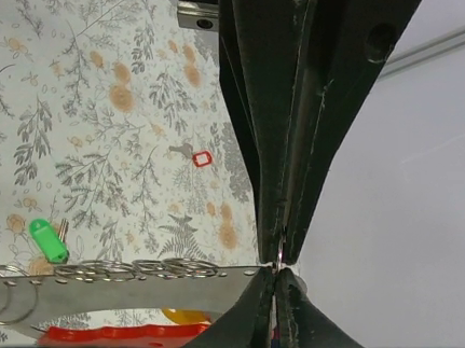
| the green key left-right relation to gripper | Left. |
| forward fingertip travel left to the green key | 0.19 m. |
